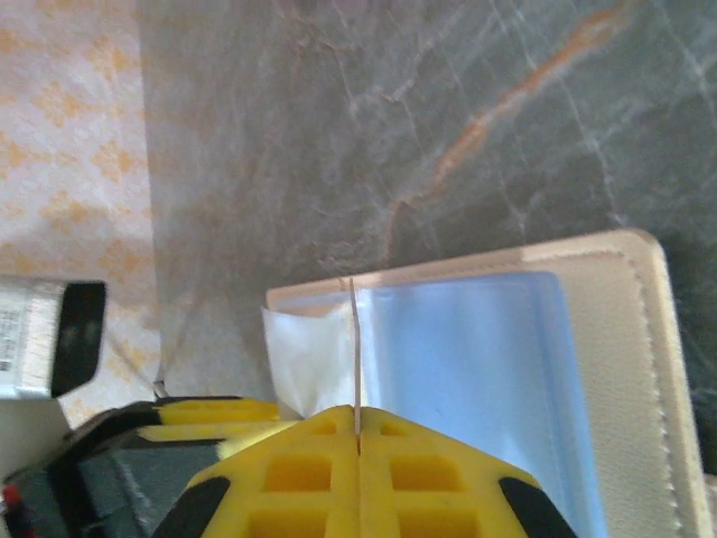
Operator: Taking the blue-tinted sleeves at 471,359 as the reference, how far behind it is point 187,70 in depth? [centimetres] Format: JSON
Robot: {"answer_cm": 23.9}
Operator: Taking point 589,402 as the reference, how far behind it is point 361,268 in depth? [centimetres] Format: JSON
Robot: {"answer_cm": 6.7}
Operator: Taking point 205,120 as the reference, how far behind it is point 187,385 in depth? [centimetres] Format: JSON
Robot: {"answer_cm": 11.8}
Operator: What's the as-the-crow-flies distance from point 380,27 to the blue-tinted sleeves at 471,359? [centimetres] Format: JSON
Robot: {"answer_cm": 10.3}
Operator: I'm trying to figure out if point 199,502 or point 380,27 is closer to the camera. Which? Format: JSON
Robot: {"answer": "point 199,502"}
